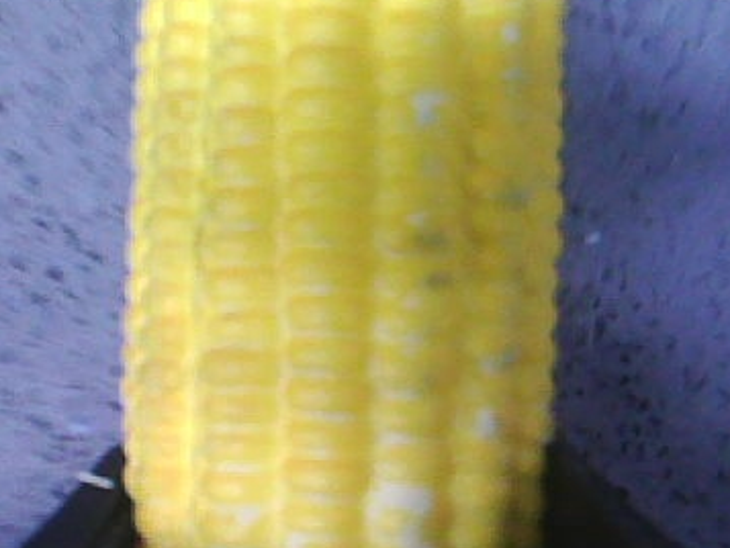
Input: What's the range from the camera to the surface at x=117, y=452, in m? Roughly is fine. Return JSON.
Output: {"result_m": 0.11}
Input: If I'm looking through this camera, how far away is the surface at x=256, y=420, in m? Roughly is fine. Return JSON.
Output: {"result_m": 0.09}
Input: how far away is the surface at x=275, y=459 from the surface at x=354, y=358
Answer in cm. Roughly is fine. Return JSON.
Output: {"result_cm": 1}
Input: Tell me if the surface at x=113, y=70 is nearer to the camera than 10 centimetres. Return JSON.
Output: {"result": false}
